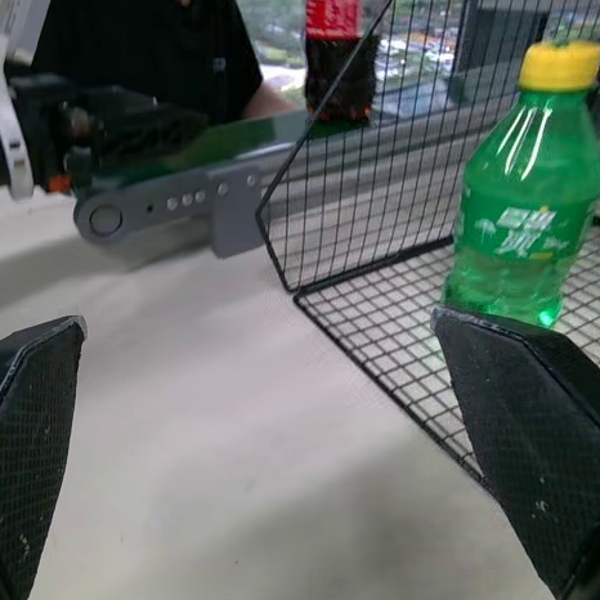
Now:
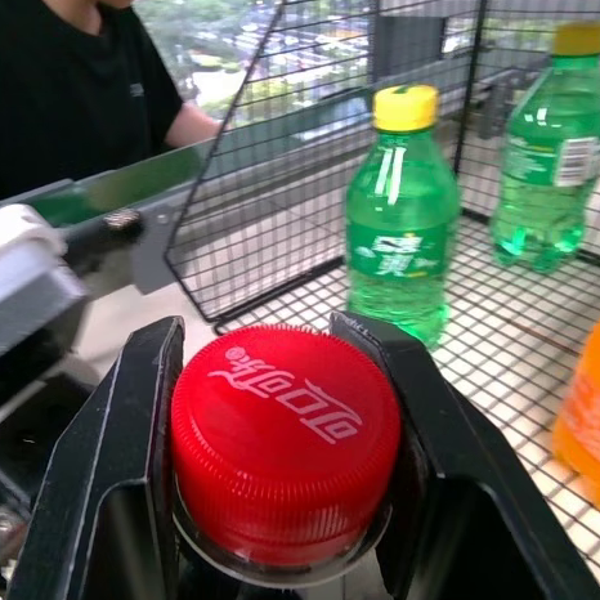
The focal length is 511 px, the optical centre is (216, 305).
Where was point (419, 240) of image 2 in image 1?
[552, 215]
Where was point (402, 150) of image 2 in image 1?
[548, 111]
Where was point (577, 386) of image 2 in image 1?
out of view
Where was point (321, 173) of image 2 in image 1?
[411, 155]
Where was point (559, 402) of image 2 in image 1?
out of view
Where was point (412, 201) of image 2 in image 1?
[551, 171]
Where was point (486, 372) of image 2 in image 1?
hidden
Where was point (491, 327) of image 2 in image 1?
out of view
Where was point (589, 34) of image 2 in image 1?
out of view
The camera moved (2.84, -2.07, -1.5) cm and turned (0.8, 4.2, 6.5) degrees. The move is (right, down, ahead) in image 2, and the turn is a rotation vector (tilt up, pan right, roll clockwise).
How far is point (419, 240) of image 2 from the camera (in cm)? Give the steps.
Match in image 1: (552, 215)
Lens distortion: small
Without the rotation = (552, 215) rotated by (-0.8, -4.2, -6.5) degrees = (489, 192)
Shift in x = 489 - 419 = 70 px
Pixels from centre = 489 - 216 = 273 px
Depth = (focal length × move right - pixels from centre × move ahead) / shift = (511 × 2.84 - 273 × (-1.5)) / 70 = (1451.24 - (-409.5)) / 70 = 1860.74 / 70 = 26.6 cm
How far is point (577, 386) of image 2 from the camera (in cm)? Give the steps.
Match in image 1: out of view, so can't triangulate
Depth ≈ 22.0 cm
